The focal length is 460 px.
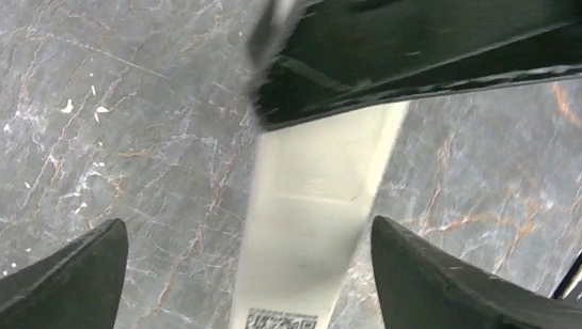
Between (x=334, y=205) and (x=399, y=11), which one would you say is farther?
(x=334, y=205)

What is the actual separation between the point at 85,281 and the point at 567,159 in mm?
370

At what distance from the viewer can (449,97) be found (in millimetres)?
371

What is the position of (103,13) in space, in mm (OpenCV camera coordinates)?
(-149, -120, 355)

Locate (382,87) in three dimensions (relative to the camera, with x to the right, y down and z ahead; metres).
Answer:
(0.020, -0.017, 0.107)

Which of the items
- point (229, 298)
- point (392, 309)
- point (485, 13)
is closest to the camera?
point (485, 13)

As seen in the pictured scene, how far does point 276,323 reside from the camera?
165mm

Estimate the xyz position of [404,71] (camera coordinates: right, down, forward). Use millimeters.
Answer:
(25, -21, 105)

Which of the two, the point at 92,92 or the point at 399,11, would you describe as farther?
the point at 92,92

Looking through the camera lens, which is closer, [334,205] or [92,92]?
[334,205]

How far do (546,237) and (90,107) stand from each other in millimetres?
349

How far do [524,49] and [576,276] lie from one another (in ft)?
1.011

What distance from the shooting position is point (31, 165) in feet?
1.037

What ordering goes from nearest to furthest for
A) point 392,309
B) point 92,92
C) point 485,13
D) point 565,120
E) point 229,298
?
point 485,13 < point 392,309 < point 229,298 < point 92,92 < point 565,120

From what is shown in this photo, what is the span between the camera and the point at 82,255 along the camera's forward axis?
105 millimetres

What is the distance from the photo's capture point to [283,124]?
113mm

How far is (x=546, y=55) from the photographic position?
3.77 inches

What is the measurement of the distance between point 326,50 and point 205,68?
0.265 meters

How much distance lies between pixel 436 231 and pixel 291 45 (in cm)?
27.0

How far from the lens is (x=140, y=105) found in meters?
0.338

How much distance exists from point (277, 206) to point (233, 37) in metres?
0.254

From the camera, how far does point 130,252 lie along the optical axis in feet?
1.013

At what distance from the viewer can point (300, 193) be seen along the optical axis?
5.36 inches
